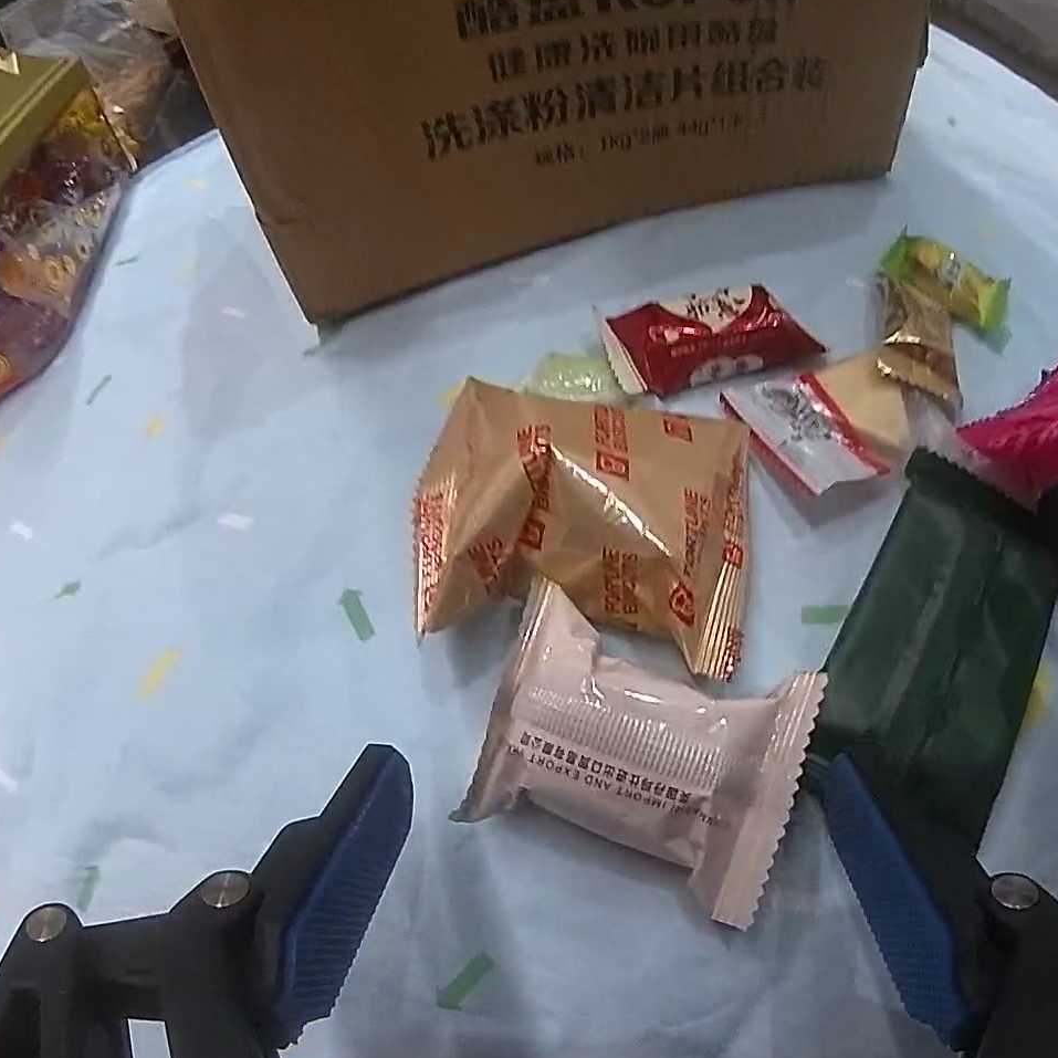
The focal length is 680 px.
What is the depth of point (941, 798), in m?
0.127
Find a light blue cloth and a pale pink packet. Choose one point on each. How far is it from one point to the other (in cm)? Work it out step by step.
Light blue cloth: pixel (112, 662), depth ≈ 15.5 cm
Pale pink packet: pixel (682, 776), depth ≈ 11.4 cm
Difference in the image plane ≈ 15.6 cm
Depth difference = 15.5 - 11.4 = 4.1 cm
Total distance = sqrt(difference in the image plane^2 + depth difference^2) = sqrt(15.6^2 + 4.1^2) = 16.1 cm
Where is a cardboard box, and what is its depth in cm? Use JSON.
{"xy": [461, 48], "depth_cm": 13.5}
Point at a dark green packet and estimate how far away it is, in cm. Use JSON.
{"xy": [934, 657], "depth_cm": 13.9}
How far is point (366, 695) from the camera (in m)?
0.149
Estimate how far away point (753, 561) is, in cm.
16.0
